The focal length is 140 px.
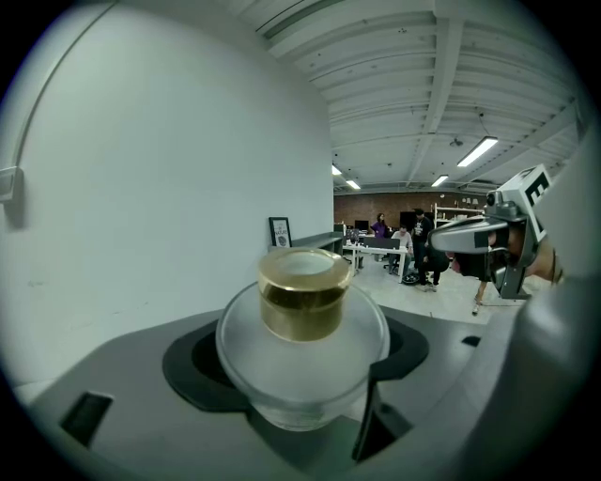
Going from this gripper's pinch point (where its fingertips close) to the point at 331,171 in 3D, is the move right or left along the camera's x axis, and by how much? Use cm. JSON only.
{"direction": "right", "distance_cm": 33.5}

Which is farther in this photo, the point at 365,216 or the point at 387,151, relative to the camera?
the point at 365,216

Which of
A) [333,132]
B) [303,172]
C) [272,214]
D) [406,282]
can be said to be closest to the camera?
[272,214]

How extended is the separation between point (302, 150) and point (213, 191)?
29.58 inches

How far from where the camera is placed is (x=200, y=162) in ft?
1.365

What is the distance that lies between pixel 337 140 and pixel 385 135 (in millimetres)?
864

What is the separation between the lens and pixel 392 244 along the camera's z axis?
294.0 cm

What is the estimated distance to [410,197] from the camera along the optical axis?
14.702ft

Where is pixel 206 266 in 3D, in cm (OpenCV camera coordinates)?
(-35.2, 10.1, 47.3)

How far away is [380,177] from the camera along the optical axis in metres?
4.257

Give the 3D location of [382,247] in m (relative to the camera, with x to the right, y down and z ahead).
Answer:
(1.949, 0.187, 3.066)

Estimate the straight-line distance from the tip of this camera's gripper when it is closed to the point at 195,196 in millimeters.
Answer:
528

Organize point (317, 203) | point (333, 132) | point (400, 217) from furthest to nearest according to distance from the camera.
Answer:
point (400, 217), point (333, 132), point (317, 203)

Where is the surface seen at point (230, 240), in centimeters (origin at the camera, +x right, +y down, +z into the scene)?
(-28.9, 0.2, 55.6)

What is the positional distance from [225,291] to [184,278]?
18.5cm

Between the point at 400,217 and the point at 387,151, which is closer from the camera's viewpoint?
the point at 387,151

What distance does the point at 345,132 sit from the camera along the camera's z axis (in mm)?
1999

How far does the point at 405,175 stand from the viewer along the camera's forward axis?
3759 mm

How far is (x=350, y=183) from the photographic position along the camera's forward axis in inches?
164.56

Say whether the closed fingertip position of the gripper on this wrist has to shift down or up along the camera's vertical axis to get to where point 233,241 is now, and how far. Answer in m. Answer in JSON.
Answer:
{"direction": "up", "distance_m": 0.044}

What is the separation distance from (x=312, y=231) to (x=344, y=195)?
534.3 cm

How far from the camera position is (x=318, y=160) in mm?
1162

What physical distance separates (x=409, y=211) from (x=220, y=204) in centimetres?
619.9

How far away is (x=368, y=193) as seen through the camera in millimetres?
5236

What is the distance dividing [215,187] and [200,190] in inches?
2.40

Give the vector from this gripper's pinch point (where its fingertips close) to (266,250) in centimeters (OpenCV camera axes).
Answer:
(-18.4, 0.3, 62.1)

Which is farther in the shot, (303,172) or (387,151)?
(387,151)
